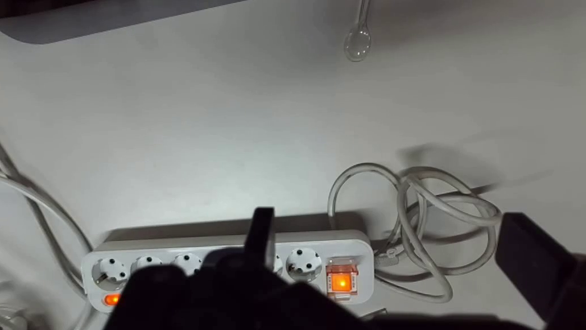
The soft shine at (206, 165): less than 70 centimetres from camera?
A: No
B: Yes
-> B
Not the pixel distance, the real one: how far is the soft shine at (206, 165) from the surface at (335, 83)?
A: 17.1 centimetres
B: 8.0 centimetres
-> A
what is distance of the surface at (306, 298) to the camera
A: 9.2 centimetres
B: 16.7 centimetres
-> A
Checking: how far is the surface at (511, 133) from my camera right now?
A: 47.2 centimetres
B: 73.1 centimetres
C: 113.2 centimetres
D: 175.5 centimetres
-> A
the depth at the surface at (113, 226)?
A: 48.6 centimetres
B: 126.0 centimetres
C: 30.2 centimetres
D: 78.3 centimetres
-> A
